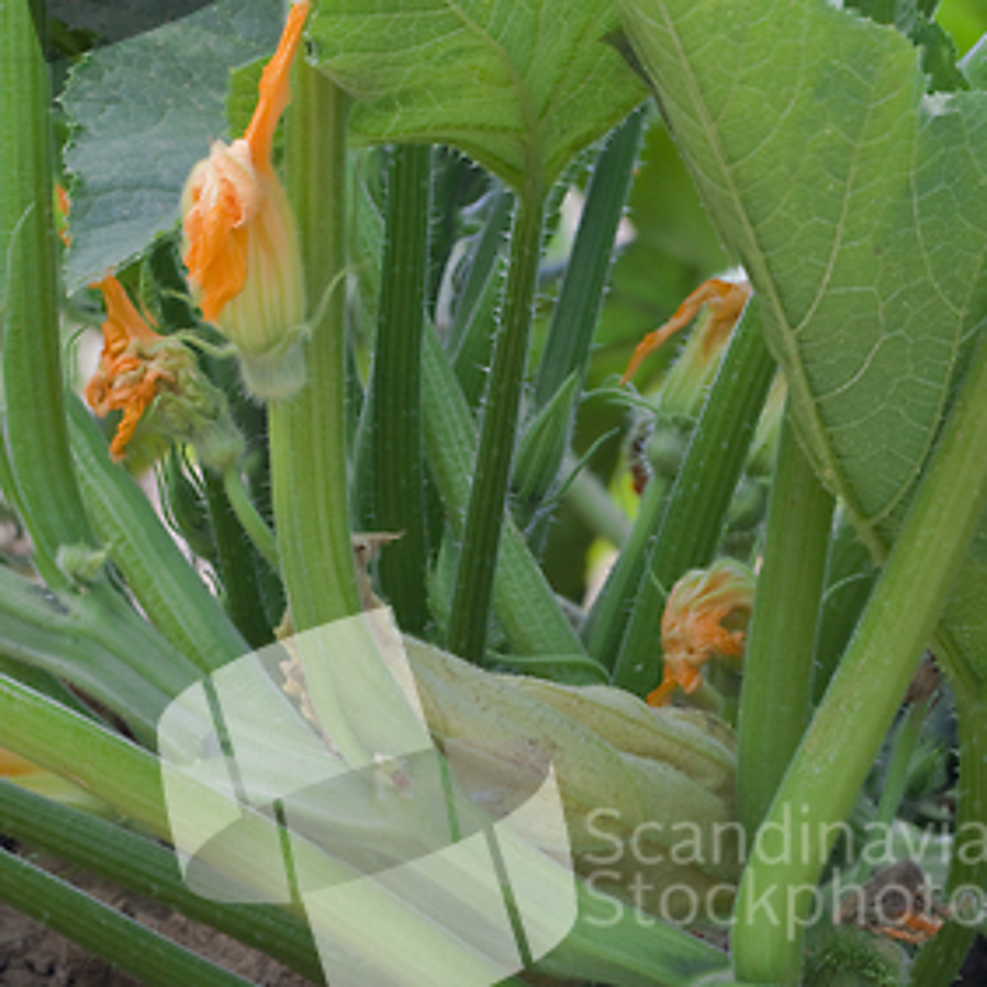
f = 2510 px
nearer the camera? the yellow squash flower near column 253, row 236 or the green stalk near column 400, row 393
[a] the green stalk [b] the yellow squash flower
b
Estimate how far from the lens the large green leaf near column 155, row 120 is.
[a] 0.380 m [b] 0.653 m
b
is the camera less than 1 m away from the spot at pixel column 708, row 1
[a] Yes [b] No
a
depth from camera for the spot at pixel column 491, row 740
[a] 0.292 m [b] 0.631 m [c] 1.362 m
b
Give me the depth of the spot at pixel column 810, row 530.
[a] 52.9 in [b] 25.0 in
b
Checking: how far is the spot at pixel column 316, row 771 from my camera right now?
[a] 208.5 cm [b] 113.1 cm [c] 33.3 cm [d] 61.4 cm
d
